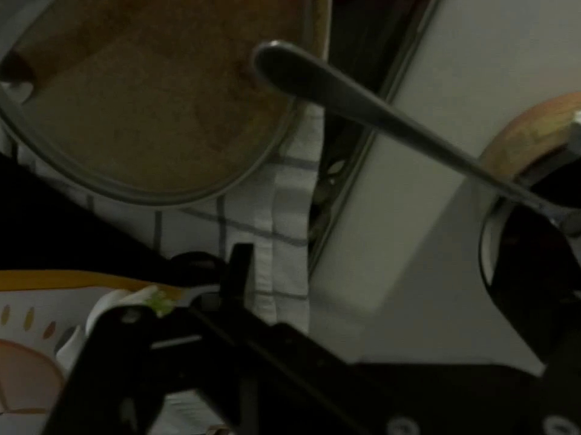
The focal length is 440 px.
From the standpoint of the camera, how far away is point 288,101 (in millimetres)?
167

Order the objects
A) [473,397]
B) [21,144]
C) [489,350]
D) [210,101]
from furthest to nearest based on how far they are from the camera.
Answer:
1. [489,350]
2. [21,144]
3. [210,101]
4. [473,397]

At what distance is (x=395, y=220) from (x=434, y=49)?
83 millimetres

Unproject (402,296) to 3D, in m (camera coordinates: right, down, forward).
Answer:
(0.063, 0.044, 0.247)

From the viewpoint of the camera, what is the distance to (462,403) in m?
0.086

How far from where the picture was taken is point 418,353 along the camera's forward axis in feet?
0.853

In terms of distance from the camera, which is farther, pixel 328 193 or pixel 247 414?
pixel 328 193

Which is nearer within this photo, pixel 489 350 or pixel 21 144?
pixel 21 144

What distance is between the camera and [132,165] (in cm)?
20.8

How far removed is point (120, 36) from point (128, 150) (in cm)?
5.0

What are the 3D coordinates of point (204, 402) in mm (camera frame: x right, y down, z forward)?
(-22, 48, 114)

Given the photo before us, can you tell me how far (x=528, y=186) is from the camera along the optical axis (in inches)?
6.55

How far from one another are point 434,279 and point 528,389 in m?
0.151

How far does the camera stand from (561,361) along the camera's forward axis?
0.089 meters

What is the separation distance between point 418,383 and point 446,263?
0.151 metres

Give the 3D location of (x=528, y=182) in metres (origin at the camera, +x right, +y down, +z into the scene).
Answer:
(0.089, -0.013, 0.167)

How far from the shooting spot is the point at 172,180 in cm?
20.4

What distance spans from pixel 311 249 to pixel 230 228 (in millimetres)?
51

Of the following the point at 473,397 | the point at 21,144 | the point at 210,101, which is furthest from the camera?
the point at 21,144

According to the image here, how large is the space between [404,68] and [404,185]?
0.055 metres

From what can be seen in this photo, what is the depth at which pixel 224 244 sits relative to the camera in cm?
22.3

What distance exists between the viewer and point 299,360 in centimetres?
8.8

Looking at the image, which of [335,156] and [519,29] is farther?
[335,156]
